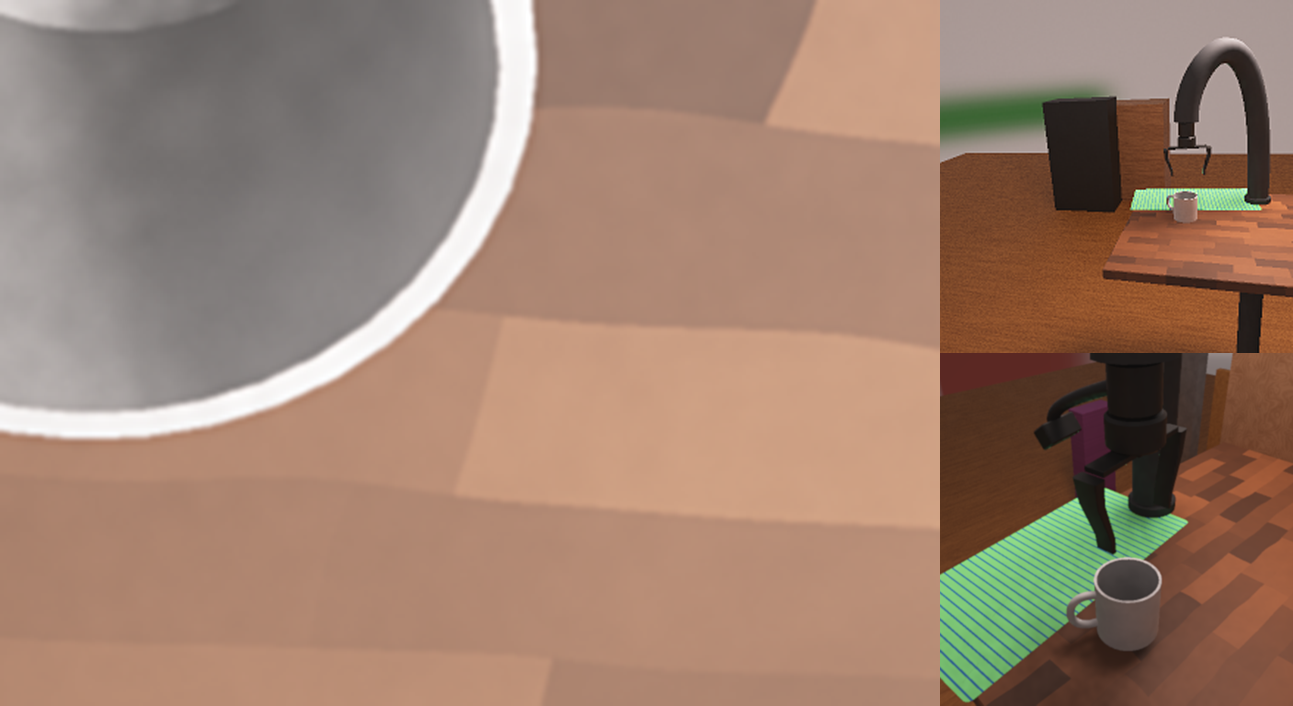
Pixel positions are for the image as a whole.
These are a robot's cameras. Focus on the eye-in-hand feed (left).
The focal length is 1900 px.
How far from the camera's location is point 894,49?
275 mm

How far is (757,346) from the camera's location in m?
0.307

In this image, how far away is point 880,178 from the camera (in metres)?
0.289

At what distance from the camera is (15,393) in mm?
190

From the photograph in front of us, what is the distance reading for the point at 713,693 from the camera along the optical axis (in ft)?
1.181

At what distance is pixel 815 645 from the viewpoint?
0.355 meters
